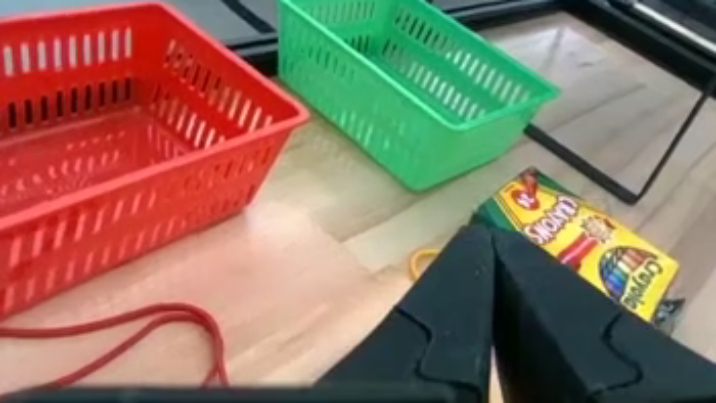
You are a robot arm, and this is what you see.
If you stood in front of the camera looking at it, would the red basket near column 46, row 140 be on your right?
[A] no [B] yes
[B]
To slip past the yellow crayon box near column 618, row 262 without contact, should the gripper travel along the right or left part of the frame?
[A] right [B] left
[B]
